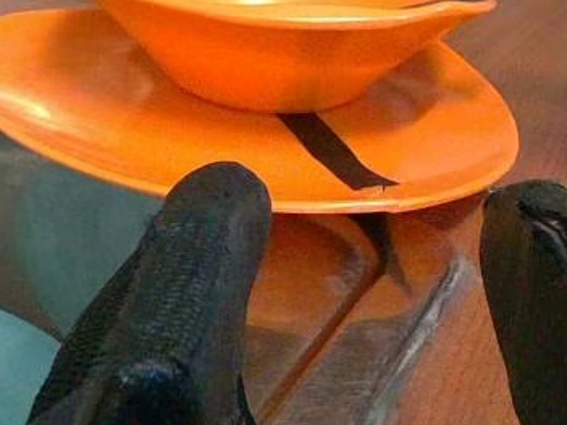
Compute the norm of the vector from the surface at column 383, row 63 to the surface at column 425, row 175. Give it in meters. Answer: The real-world distance between the surface at column 383, row 63 and the surface at column 425, row 175 is approximately 0.045 m.
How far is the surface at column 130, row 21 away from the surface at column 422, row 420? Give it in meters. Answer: Between the surface at column 130, row 21 and the surface at column 422, row 420, the distance is 0.155 m.
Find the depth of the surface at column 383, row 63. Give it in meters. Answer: The surface at column 383, row 63 sits 0.239 m from the camera.
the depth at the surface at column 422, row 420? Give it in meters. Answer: Looking through the camera, the surface at column 422, row 420 is about 0.167 m away.
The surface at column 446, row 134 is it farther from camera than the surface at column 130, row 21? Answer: Yes.
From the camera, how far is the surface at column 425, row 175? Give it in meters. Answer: The surface at column 425, row 175 is at a depth of 0.231 m.
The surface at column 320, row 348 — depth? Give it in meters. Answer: Measured from the camera, the surface at column 320, row 348 is 0.175 m away.
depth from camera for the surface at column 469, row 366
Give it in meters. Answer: The camera is separated from the surface at column 469, row 366 by 0.181 m.
